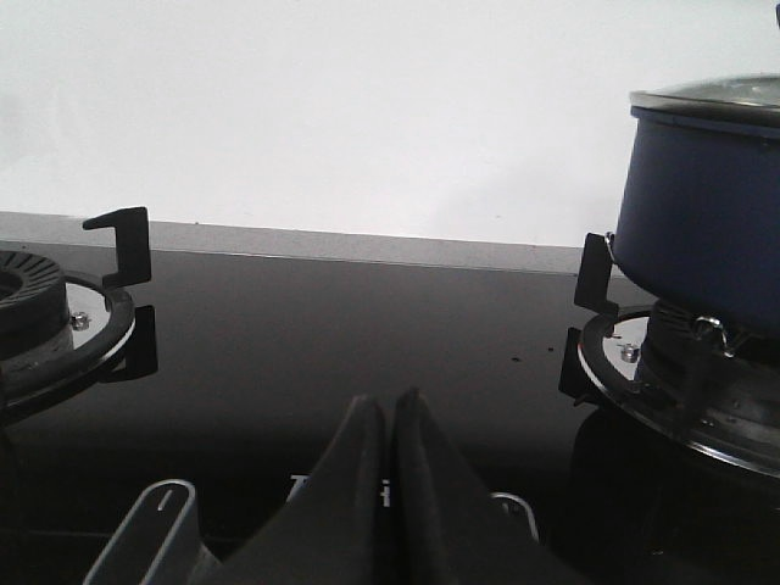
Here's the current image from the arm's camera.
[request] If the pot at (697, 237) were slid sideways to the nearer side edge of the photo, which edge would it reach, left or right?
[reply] Right.
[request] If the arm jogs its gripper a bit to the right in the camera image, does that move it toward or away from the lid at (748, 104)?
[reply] Toward.
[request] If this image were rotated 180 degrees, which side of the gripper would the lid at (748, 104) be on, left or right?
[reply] Left.
